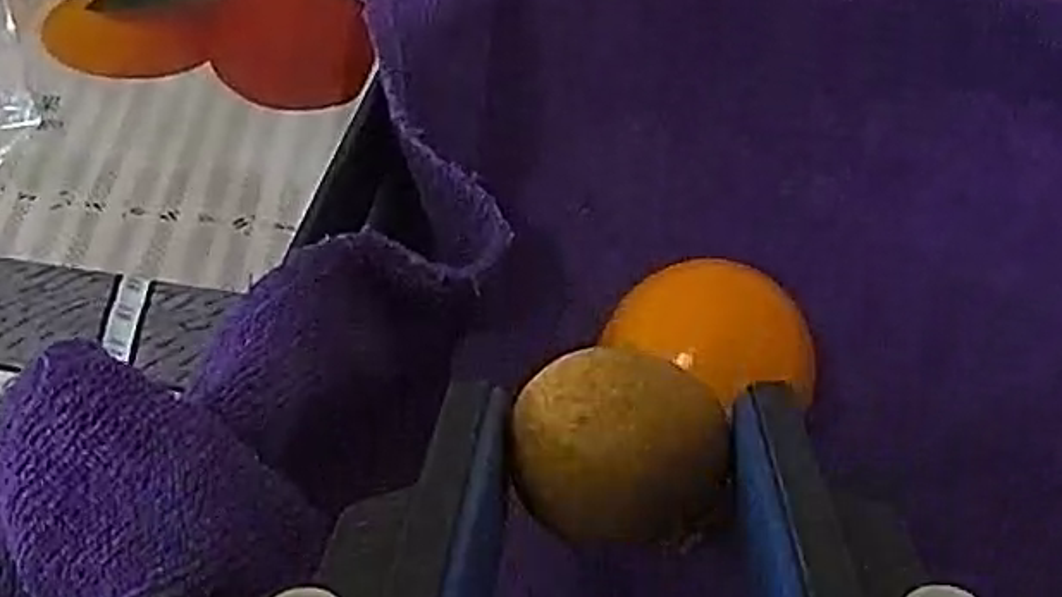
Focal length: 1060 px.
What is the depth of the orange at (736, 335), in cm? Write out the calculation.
Actual span ≈ 3.1 cm
Endpoints: (635, 284), (816, 376)
Span in the image = √((816 − 635)² + (376 − 284)²) = 203 px
Depth = focal length × actual span / span in the image = 1060 × 3.1 / 203 = 16.2 cm
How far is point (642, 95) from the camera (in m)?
0.236
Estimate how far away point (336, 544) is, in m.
0.087
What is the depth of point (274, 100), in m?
0.228
